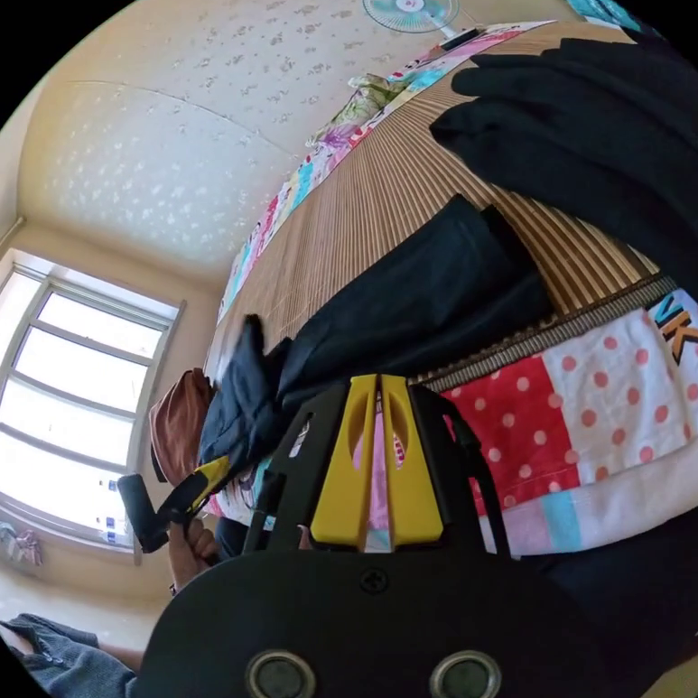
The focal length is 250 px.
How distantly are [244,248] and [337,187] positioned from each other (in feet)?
4.218

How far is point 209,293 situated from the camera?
6.490 feet

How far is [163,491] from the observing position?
1.189 meters

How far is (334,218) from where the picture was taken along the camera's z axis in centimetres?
47.0

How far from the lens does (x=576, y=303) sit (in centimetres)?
10.8

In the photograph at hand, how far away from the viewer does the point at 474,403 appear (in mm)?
137

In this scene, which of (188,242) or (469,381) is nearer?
(469,381)

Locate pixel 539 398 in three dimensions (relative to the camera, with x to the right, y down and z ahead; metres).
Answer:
(0.101, 0.023, 0.109)

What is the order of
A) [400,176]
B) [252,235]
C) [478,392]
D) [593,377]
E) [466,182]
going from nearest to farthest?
[593,377] < [478,392] < [466,182] < [400,176] < [252,235]

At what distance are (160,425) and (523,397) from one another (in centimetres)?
100.0

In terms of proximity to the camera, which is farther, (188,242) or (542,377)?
(188,242)

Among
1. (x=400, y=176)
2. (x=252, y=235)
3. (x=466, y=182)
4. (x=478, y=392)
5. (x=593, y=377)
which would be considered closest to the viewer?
(x=593, y=377)

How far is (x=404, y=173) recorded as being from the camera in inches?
12.87

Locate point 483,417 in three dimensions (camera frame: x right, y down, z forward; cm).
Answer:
(7.8, 3.8, 13.0)

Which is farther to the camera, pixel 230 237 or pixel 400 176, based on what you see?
pixel 230 237

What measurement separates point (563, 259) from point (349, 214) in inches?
14.80

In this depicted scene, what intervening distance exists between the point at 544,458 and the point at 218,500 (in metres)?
0.642

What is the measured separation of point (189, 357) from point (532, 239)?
205.3cm

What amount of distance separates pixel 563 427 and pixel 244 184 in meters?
1.812

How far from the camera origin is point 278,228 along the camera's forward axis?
924 mm

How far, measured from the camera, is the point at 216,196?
1385 mm

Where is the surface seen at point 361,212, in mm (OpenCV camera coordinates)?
(17, -220, 382)

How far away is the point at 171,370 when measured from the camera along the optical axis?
5.223 ft
